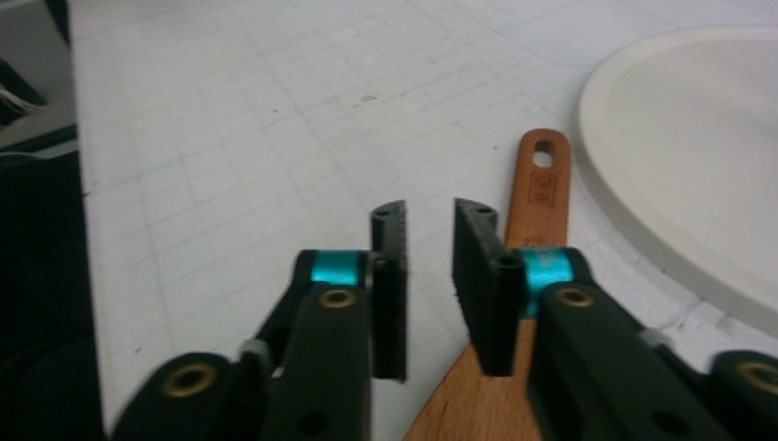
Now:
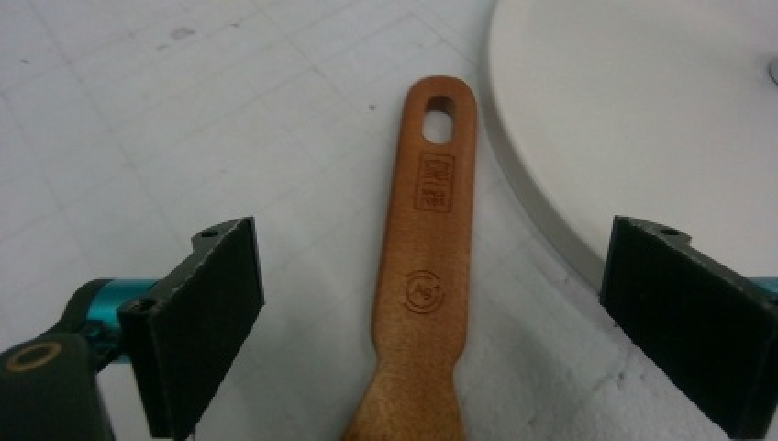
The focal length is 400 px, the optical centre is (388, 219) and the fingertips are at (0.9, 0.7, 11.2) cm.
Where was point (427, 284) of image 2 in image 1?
[538, 245]
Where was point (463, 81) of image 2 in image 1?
[560, 132]
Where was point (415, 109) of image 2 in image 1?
[528, 147]
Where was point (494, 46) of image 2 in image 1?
[583, 111]
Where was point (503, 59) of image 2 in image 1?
[590, 119]
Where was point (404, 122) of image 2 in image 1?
[520, 154]
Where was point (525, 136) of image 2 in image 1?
[606, 165]
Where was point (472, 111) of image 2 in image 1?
[567, 150]
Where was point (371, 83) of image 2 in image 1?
[495, 132]
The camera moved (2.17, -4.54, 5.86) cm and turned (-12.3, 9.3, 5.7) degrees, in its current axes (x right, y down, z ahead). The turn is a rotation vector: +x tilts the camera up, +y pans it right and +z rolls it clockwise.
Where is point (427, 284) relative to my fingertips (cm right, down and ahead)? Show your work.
In image 1: (538, 245)
Lens distortion: small
With the camera's turn undone = (538, 245) rotated by (12.3, -9.3, -5.7) degrees = (466, 148)
Shift in y = 148 - 284 = -136 px
Pixels from centre = 148 - 219 = -71 px
Depth = (focal length * move down - pixels from centre * move ahead) / shift = (400 * (-4.54) - (-71) * 5.86) / (-136) = (-1816 - (-416.06)) / (-136) = -1399.94 / (-136) = 10.3 cm
Right of the camera = (x - centre x) * depth / focal length = (427 - 388) * 10.3 / 400 = 1.0 cm
Down from the camera = (y - centre y) * depth / focal length = (284 - 219) * 10.3 / 400 = 1.7 cm
Offset = (right, down, depth) - fingertips = (1.0, 1.7, 10.3) - (0.9, 0.7, 11.2) = (0.1, 1.0, -0.9) cm
Would closing now pinch that exact spot? yes
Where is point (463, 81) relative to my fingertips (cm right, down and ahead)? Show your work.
In image 1: (560, 132)
Lens distortion: small
With the camera's turn undone = (560, 132) rotated by (12.3, -9.3, -5.7) degrees = (483, 29)
Shift in y = 29 - 81 = -52 px
Pixels from centre = 29 - 219 = -190 px
Depth = (focal length * move down - pixels from centre * move ahead) / shift = (400 * (-4.54) - (-190) * 5.86) / (-52) = (-1816 - (-1113.4)) / (-52) = -702.6 / (-52) = 13.5 cm
Right of the camera = (x - centre x) * depth / focal length = (463 - 388) * 13.5 / 400 = 2.5 cm
Down from the camera = (y - centre y) * depth / focal length = (81 - 219) * 13.5 / 400 = -4.7 cm
Offset = (right, down, depth) - fingertips = (2.5, -4.7, 13.5) - (0.9, 0.7, 11.2) = (1.6, -5.4, 2.3) cm
Would closing now pinch that exact spot? no
